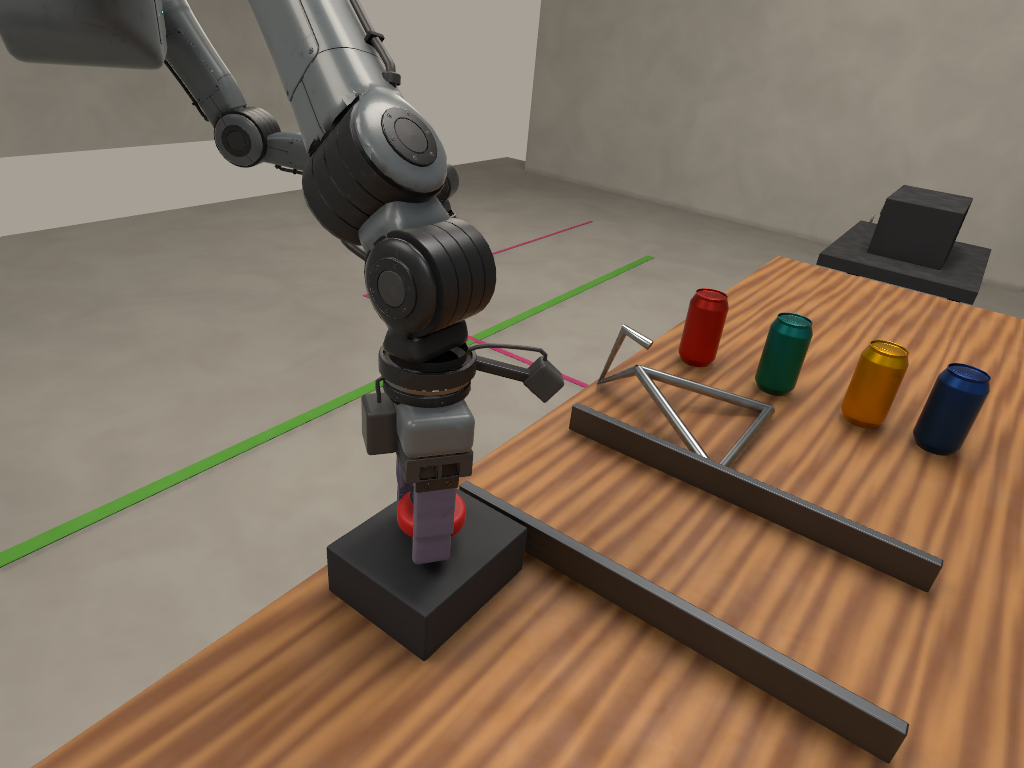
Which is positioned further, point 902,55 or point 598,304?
point 902,55

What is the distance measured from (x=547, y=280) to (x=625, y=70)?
103.50 inches

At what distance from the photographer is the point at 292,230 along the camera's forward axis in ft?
12.989

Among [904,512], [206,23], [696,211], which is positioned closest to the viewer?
[904,512]

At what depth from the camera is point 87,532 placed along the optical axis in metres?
1.673

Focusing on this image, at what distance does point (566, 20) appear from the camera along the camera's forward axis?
5.390 m

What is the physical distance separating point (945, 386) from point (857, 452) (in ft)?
0.421

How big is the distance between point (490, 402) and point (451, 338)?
1953 millimetres

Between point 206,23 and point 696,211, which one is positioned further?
point 206,23

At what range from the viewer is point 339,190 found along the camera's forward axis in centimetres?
41.8

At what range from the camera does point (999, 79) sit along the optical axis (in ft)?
12.926

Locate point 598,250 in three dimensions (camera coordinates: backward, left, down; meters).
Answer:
(-4.169, -0.546, -0.843)

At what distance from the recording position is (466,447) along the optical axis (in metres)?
0.462

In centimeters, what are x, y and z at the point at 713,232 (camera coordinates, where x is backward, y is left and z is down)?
(-481.1, -146.8, -110.4)

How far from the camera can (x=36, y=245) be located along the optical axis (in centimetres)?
336.6

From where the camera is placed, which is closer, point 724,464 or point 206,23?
point 724,464

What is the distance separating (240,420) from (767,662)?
6.544 feet

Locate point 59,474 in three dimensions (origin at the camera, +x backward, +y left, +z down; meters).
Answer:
(-1.856, 1.272, 0.254)

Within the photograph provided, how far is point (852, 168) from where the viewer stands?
455.1cm

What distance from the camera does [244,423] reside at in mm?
2156

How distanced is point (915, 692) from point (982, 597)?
16.5 centimetres

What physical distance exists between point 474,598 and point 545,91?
585.8 centimetres

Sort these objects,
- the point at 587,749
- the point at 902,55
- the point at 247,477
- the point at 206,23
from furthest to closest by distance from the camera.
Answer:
the point at 206,23
the point at 902,55
the point at 247,477
the point at 587,749
